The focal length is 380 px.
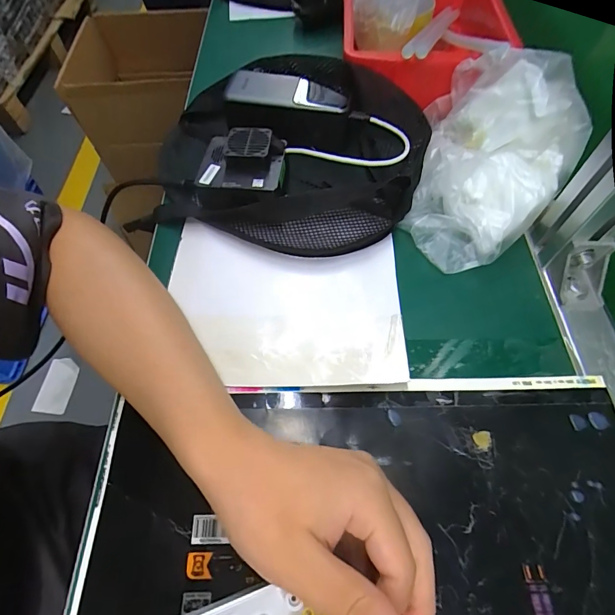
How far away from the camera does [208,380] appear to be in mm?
231

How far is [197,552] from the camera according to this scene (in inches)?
9.22

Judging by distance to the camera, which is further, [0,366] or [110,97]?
[0,366]

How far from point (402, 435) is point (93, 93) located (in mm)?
838

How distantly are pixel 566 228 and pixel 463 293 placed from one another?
0.09 metres

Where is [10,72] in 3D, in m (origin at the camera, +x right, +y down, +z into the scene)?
(-1.192, -0.943, 1.529)

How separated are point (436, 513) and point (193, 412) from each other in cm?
16.7

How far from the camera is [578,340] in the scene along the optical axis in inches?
11.96

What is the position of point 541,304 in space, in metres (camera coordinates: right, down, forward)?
(0.196, -0.002, 0.319)

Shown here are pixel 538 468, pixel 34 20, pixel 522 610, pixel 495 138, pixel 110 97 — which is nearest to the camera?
pixel 522 610

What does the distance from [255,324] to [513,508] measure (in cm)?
21.9

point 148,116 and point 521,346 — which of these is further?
point 148,116

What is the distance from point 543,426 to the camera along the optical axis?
26.8cm

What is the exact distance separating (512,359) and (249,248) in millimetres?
236

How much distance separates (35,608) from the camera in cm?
29.5

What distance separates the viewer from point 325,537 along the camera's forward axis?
17.7 cm

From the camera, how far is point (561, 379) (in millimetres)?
286

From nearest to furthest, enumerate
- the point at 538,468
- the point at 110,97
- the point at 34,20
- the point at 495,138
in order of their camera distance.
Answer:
the point at 538,468
the point at 495,138
the point at 110,97
the point at 34,20

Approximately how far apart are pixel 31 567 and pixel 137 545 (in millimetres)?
138

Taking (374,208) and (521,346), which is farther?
(374,208)

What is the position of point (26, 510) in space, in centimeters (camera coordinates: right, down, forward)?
(-23.0, 16.6, 31.1)

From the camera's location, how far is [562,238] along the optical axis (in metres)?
0.31

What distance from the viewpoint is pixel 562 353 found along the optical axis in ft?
0.98
